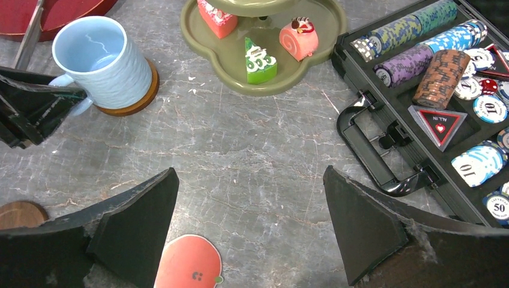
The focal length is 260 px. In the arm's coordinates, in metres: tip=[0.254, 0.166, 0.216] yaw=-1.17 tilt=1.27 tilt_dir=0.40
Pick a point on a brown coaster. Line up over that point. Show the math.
Brown coaster: pixel (137, 107)
Going straight down, the gripper lands at: (253, 216)
Gap right in the picture ≈ -0.175 m
Gap up in the picture ≈ 0.157 m
Picture right, in the arm's axes = (cos(yaw), sin(yaw)) = (cos(-1.17), sin(-1.17)) = (0.390, -0.921)
Picture up, in the arm's axes = (-sin(yaw), cos(yaw)) = (0.921, 0.390)
Move = gap right * picture right + gap up * picture up = -0.175 * (0.390, -0.921) + 0.157 * (0.921, 0.390) = (0.076, 0.222) m
Target = tip + move = (0.254, 0.166) + (0.076, 0.222) = (0.330, 0.388) m
Distance to move = sqrt(0.076^2 + 0.222^2) = 0.235 m
Lined up already (within 0.02 m)? 0.235 >= 0.02, so no
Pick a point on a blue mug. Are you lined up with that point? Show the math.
Blue mug: pixel (98, 55)
Going straight down, the gripper lands at: (253, 216)
Gap right in the picture ≈ -0.227 m
Gap up in the picture ≈ 0.223 m
Picture right, in the arm's axes = (cos(yaw), sin(yaw)) = (cos(-1.17), sin(-1.17)) = (0.390, -0.921)
Picture up, in the arm's axes = (-sin(yaw), cos(yaw)) = (0.921, 0.390)
Move = gap right * picture right + gap up * picture up = -0.227 * (0.390, -0.921) + 0.223 * (0.921, 0.390) = (0.117, 0.296) m
Target = tip + move = (0.254, 0.166) + (0.117, 0.296) = (0.371, 0.462) m
Distance to move = sqrt(0.117^2 + 0.296^2) = 0.318 m
Lined up (within 0.02 m)? 0.318 >= 0.02, so no
